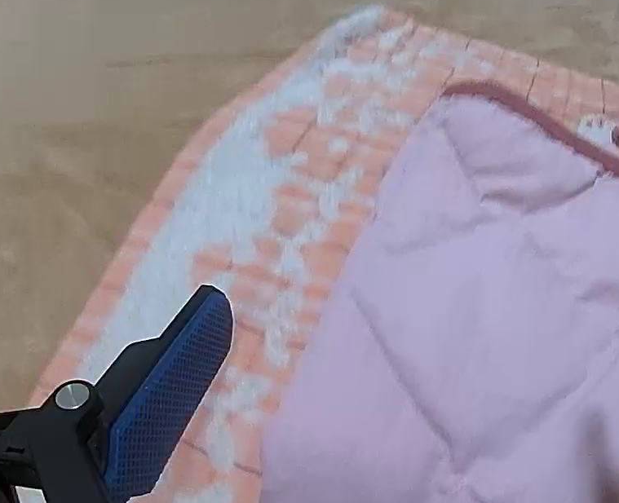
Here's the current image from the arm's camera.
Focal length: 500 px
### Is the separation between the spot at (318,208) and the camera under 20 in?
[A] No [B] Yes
B

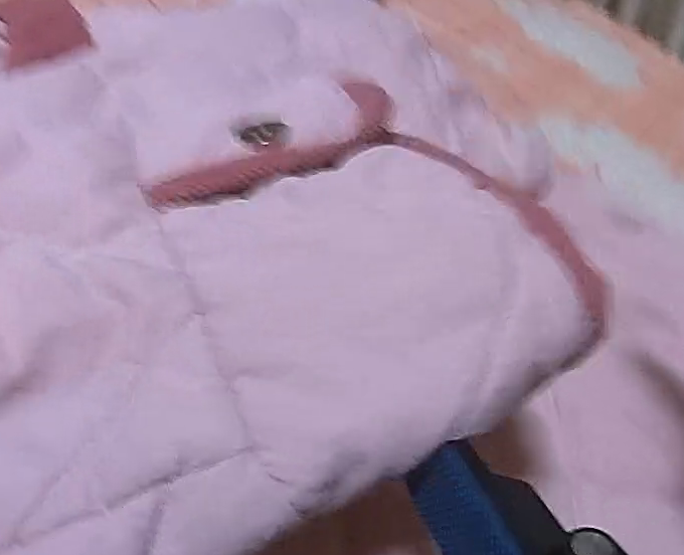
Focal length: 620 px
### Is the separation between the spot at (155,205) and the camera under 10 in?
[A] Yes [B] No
A

